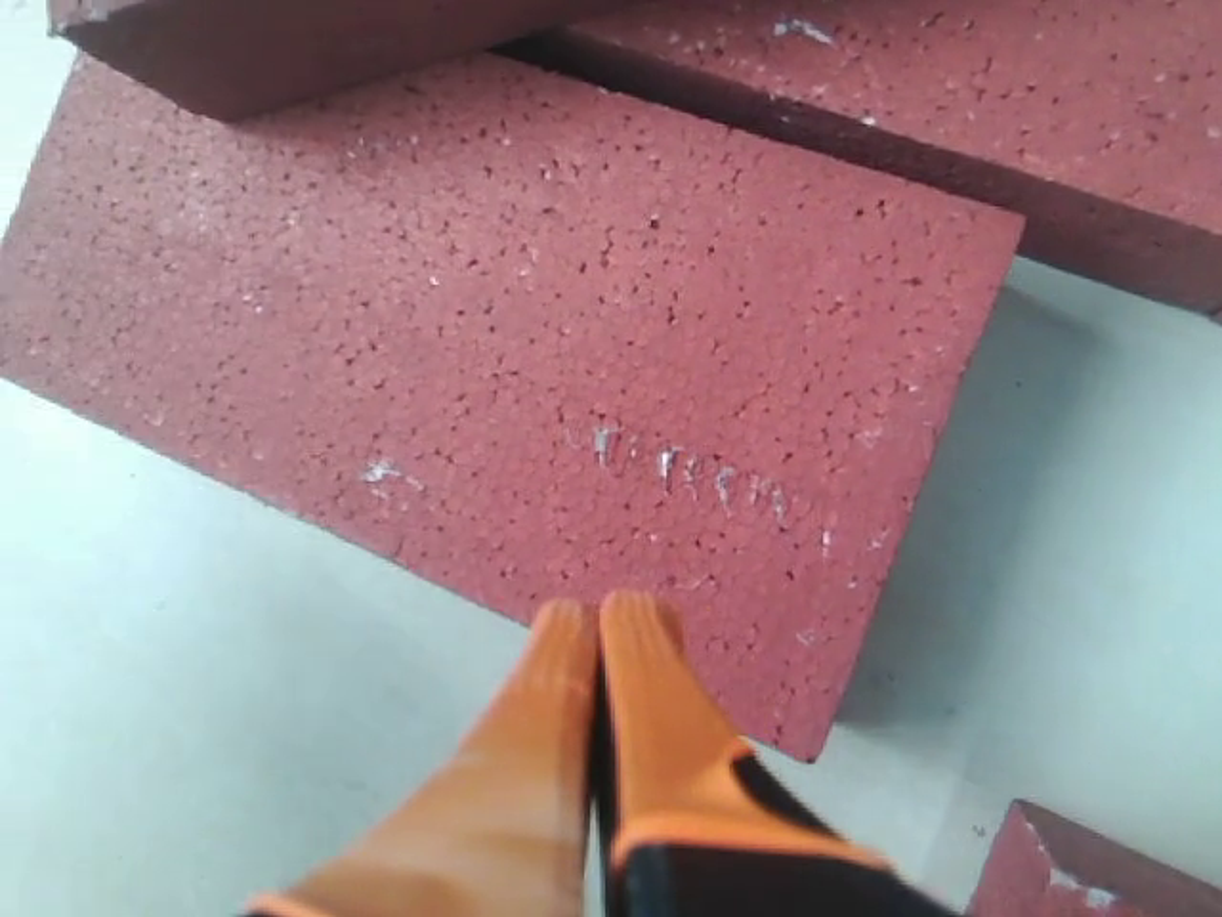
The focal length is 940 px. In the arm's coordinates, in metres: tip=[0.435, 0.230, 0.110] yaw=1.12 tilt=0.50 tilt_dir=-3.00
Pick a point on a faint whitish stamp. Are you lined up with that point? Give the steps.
Faint whitish stamp: at (697, 476)
Where the gripper would land: (708, 597)
Error right in the image: about -0.003 m
Error up in the image: about 0.025 m
Image right, in the arm's axes = (cos(yaw), sin(yaw)) = (cos(1.12), sin(1.12)) = (0.436, 0.900)
Image up, in the arm's axes = (-sin(yaw), cos(yaw)) = (-0.900, 0.436)
Move = error right * image right + error up * image up = -0.003 * (0.436, 0.900) + 0.025 * (-0.900, 0.436) = (-0.024, 0.008) m
Target = tip + move = (0.435, 0.230) + (-0.024, 0.008) = (0.411, 0.238) m
Distance to move = sqrt((-0.024)^2 + 0.008^2) = 0.025 m
Lined up (within 0.02 m)? 0.025 >= 0.02, so no
